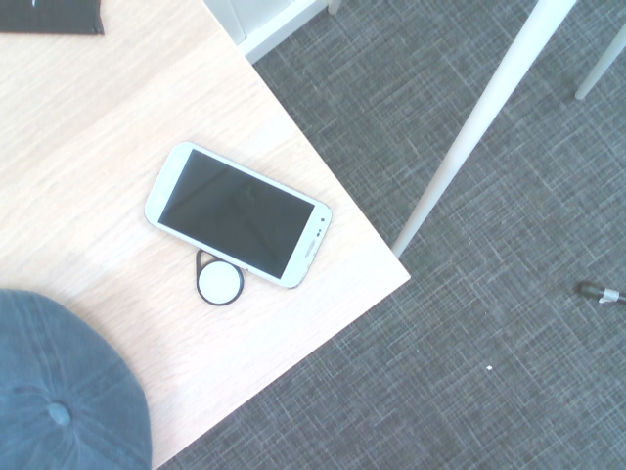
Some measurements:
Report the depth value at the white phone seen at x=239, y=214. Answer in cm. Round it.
approx. 44 cm
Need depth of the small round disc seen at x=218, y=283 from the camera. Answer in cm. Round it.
approx. 44 cm
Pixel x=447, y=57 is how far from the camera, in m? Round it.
approx. 1.30 m
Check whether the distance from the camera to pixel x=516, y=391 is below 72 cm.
no
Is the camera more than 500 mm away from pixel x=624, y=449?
yes
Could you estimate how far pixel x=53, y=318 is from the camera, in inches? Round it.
approx. 16 in
